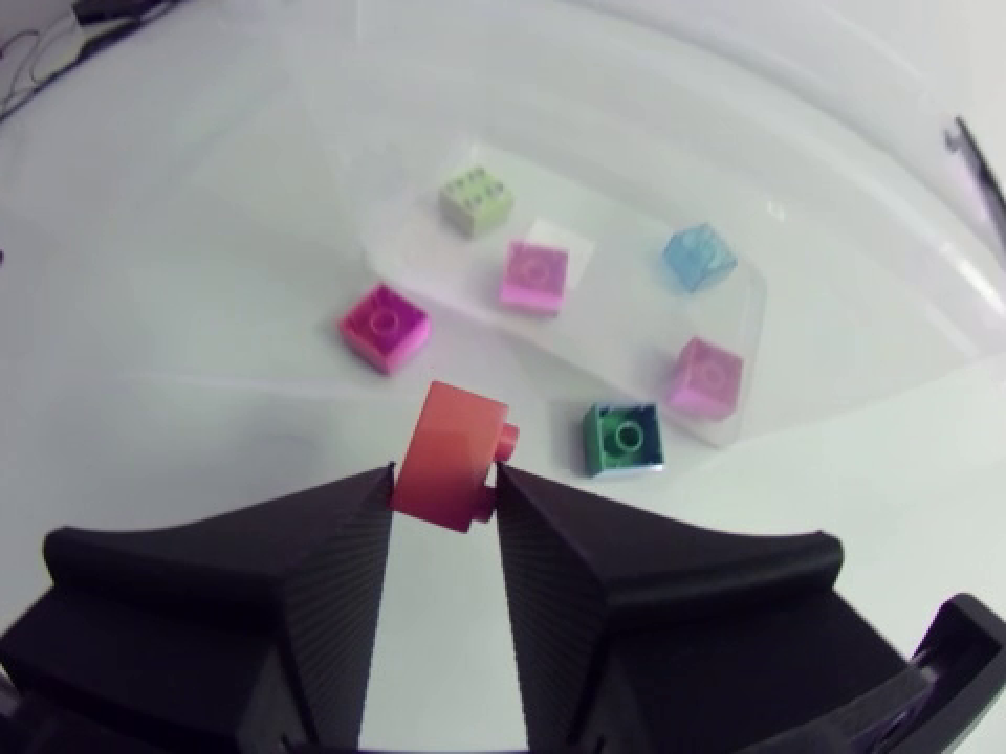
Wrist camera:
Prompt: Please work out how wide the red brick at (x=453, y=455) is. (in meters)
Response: Probably around 0.020 meters.

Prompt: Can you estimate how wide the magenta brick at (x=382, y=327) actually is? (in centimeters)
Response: About 3.6 centimeters across.

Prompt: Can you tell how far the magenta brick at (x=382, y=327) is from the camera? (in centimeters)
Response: Somewhere near 23.0 centimeters.

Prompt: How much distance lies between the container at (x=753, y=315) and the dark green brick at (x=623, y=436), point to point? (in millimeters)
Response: Looks like 135 millimeters.

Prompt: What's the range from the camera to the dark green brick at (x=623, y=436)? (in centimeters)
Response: It's roughly 20.6 centimeters from the lens.

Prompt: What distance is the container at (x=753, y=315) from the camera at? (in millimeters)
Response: Depth: 255 millimeters.

